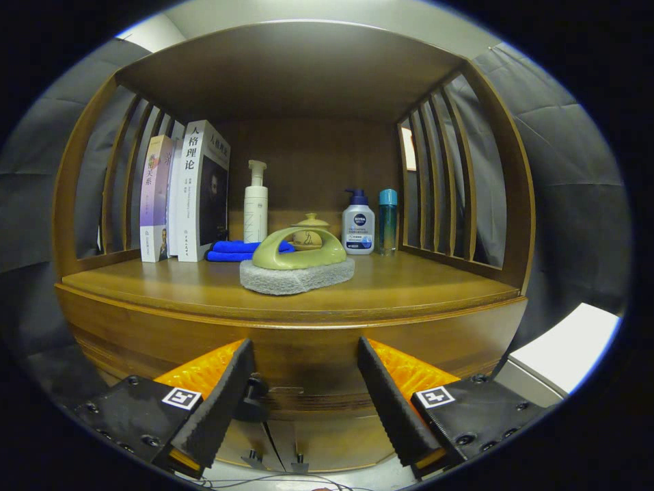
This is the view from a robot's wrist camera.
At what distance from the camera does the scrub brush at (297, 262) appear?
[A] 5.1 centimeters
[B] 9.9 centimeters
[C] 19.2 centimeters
[C] 19.2 centimeters
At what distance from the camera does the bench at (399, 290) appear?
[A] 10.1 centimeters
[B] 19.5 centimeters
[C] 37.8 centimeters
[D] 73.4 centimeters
[B] 19.5 centimeters
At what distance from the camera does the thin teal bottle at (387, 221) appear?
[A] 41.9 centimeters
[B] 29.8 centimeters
[A] 41.9 centimeters
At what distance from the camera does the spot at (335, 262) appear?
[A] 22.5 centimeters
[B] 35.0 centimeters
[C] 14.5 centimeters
[A] 22.5 centimeters
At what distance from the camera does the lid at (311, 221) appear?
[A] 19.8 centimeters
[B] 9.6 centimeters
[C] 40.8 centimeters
[C] 40.8 centimeters
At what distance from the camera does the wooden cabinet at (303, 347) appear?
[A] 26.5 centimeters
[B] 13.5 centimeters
[B] 13.5 centimeters
